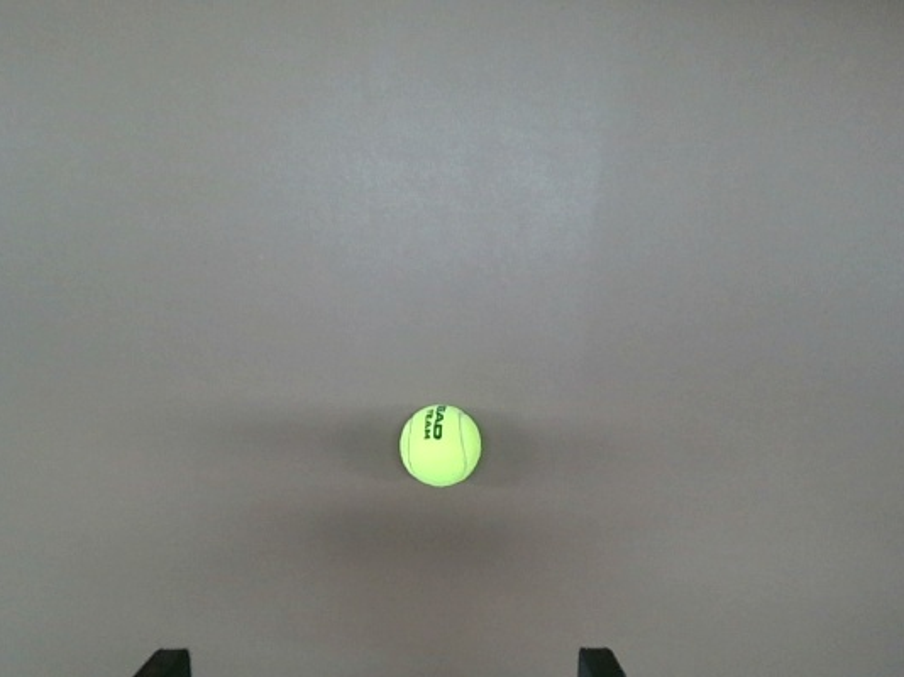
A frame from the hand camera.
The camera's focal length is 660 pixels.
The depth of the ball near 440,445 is 49.7 centimetres.
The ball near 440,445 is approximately 6.5 centimetres in width.
